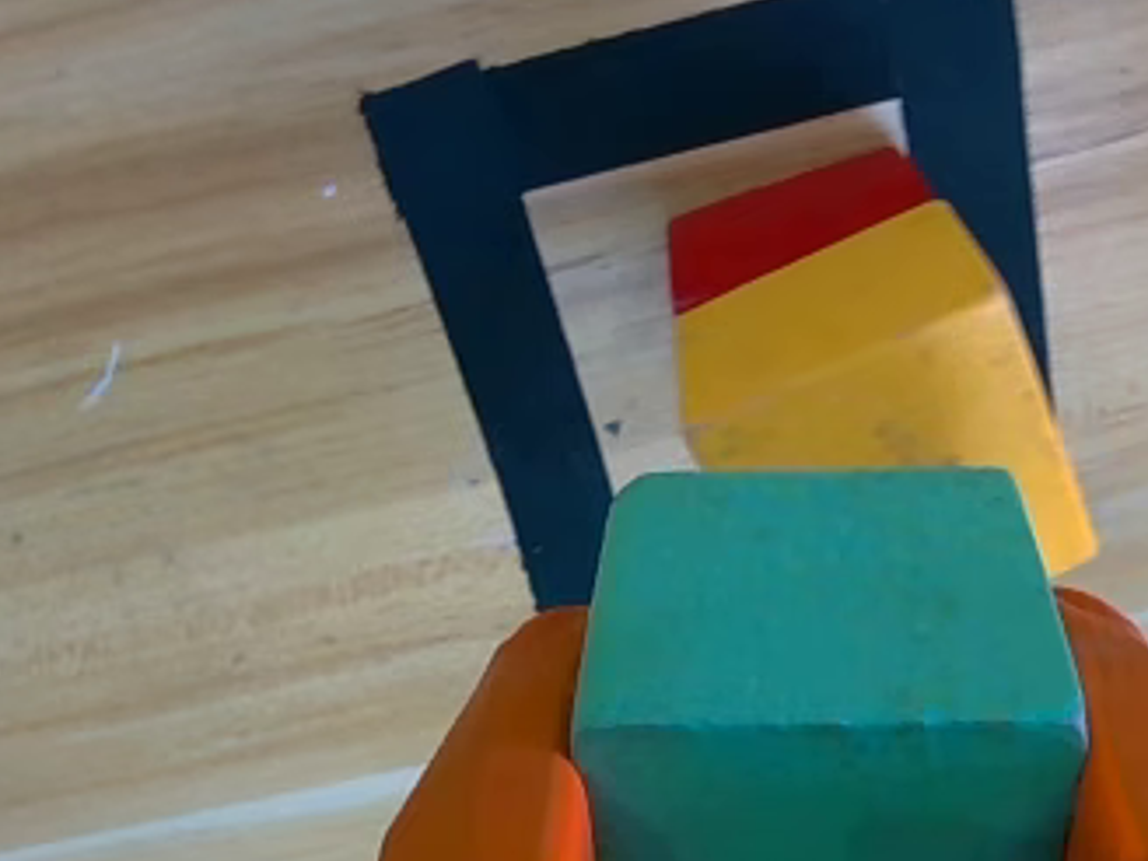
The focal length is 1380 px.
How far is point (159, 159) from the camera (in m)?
0.217
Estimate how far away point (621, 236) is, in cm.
22.8
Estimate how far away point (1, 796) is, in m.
0.283
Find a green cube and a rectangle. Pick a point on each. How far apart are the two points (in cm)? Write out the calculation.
Green cube: pixel (824, 715), depth ≈ 11.2 cm
Rectangle: pixel (474, 257), depth ≈ 22.8 cm
Difference across the image ≈ 8.1 cm
Depth difference = 22.8 - 11.2 = 11.6 cm
Distance = sqrt(difference across the image^2 + depth difference^2) = sqrt(8.1^2 + 11.6^2) = 14.1 cm
